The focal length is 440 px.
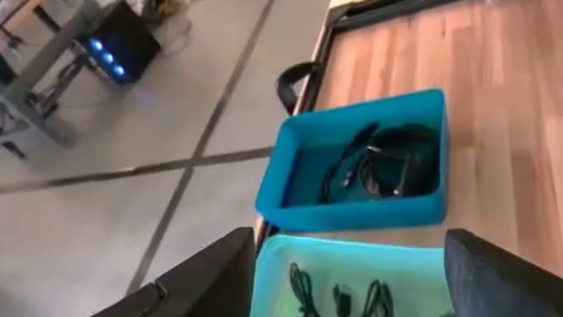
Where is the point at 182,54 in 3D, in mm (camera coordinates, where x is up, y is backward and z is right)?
(843, -3705, -807)

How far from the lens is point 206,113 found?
2.863 meters

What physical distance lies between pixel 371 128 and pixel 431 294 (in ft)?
0.879

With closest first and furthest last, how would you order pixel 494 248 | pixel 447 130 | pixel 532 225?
pixel 494 248 < pixel 532 225 < pixel 447 130

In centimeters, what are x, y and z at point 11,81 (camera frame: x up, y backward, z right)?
(53.2, -323.3, -188.8)

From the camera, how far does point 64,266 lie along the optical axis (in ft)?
7.966

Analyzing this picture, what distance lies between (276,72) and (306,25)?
0.488 m

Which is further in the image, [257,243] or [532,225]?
[257,243]

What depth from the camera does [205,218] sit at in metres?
2.154

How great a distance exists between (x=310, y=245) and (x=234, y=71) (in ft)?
8.747

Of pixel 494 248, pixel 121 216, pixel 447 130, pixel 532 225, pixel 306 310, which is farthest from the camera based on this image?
pixel 121 216

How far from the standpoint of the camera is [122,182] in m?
2.751

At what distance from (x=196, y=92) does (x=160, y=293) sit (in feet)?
10.283

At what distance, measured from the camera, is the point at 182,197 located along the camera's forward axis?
2359 millimetres

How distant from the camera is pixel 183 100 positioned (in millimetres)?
3133

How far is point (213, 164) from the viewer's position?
2.436 meters

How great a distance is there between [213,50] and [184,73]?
0.285m

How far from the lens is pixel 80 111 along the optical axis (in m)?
3.851

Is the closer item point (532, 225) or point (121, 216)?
point (532, 225)

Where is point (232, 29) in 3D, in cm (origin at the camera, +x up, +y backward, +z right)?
(102.3, -357.7, -38.5)

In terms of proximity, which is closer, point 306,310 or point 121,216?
point 306,310

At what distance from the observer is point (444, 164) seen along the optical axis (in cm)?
50.4

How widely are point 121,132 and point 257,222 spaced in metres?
2.829
